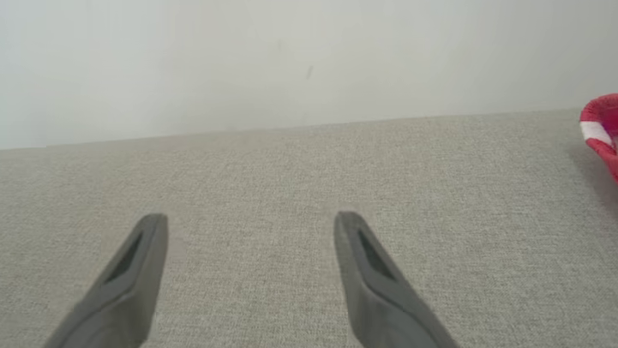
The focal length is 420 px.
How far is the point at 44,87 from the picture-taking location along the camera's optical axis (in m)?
0.568

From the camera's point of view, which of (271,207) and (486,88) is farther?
(486,88)

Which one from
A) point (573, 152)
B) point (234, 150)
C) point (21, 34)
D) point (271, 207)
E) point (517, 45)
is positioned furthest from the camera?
point (21, 34)

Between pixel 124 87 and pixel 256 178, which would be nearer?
pixel 256 178

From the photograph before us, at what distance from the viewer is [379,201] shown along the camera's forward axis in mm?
259

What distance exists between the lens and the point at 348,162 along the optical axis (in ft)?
1.012

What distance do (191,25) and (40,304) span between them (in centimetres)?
38.9

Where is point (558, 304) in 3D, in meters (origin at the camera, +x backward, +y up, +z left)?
(-0.186, -0.056, -0.106)

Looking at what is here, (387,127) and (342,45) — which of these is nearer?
(387,127)

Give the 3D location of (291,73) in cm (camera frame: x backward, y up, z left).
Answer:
(-52.4, 12.5, 2.3)

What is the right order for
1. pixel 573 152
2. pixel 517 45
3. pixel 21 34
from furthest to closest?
pixel 21 34 → pixel 517 45 → pixel 573 152

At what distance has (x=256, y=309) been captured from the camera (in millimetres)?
196

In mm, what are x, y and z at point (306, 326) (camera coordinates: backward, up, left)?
(-187, -68, 1)

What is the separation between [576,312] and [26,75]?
2.202ft

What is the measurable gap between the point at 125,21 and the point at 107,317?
0.526 m

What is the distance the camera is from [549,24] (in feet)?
1.535

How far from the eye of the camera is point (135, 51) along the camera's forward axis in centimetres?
52.8

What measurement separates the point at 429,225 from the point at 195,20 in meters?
0.398

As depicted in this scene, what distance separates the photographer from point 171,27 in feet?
1.665

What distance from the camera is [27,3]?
0.508 m

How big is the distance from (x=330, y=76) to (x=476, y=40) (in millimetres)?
165

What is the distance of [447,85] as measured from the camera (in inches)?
20.24

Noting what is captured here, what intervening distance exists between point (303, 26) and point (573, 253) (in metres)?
0.377
